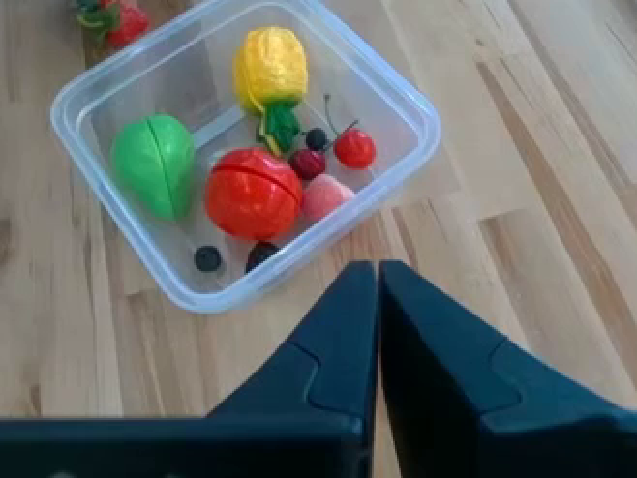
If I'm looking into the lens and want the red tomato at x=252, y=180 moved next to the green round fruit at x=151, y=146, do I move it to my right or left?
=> right
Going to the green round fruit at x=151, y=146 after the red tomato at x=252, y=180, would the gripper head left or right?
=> left
